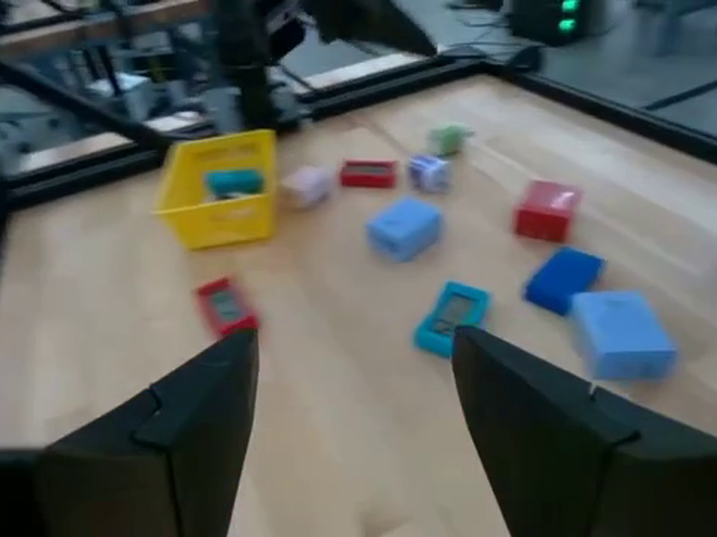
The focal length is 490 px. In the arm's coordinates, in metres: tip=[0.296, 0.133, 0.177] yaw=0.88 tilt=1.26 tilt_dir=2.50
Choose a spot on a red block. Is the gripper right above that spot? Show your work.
Red block: at (551, 199)
Spot straight below the gripper: below the picture
Error right in the picture ≈ 0.173 m
Error up in the picture ≈ 0.300 m
Picture right, in the arm's axes = (cos(yaw), sin(yaw)) = (cos(0.88), sin(0.88)) = (0.637, 0.771)
Picture up, in the arm's axes = (-sin(yaw), cos(yaw)) = (-0.771, 0.637)
Move = error right · picture right + error up · picture up = 0.173 · (0.637, 0.771) + 0.300 · (-0.771, 0.637) = (-0.121, 0.324) m
New position = tip + move = (0.296, 0.133) + (-0.121, 0.324) = (0.175, 0.457) m
Distance to move = √((-0.121)² + 0.324²) = 0.346 m
Lined up (within 0.02 m)? 0.346 ≥ 0.02, so no
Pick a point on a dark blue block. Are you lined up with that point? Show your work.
Dark blue block: at (565, 276)
Spot straight below the gripper: below the picture
Error right in the picture ≈ 0.152 m
Error up in the picture ≈ 0.210 m
Picture right, in the arm's axes = (cos(yaw), sin(yaw)) = (cos(0.88), sin(0.88)) = (0.637, 0.771)
Picture up, in the arm's axes = (-sin(yaw), cos(yaw)) = (-0.771, 0.637)
Move = error right · picture right + error up · picture up = 0.152 · (0.637, 0.771) + 0.210 · (-0.771, 0.637) = (-0.065, 0.251) m
New position = tip + move = (0.296, 0.133) + (-0.065, 0.251) = (0.231, 0.384) m
Distance to move = √((-0.065)² + 0.251²) = 0.259 m
Lined up (within 0.02 m)? 0.259 ≥ 0.02, so no
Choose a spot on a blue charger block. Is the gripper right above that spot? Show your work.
Blue charger block: at (628, 349)
Spot straight below the gripper: below the picture
Error right in the picture ≈ 0.156 m
Error up in the picture ≈ 0.127 m
Picture right, in the arm's axes = (cos(yaw), sin(yaw)) = (cos(0.88), sin(0.88)) = (0.637, 0.771)
Picture up, in the arm's axes = (-sin(yaw), cos(yaw)) = (-0.771, 0.637)
Move = error right · picture right + error up · picture up = 0.156 · (0.637, 0.771) + 0.127 · (-0.771, 0.637) = (0.001, 0.201) m
New position = tip + move = (0.296, 0.133) + (0.001, 0.201) = (0.297, 0.334) m
Distance to move = √(0.001² + 0.201²) = 0.201 m
Lined up (within 0.02 m)? 0.201 ≥ 0.02, so no
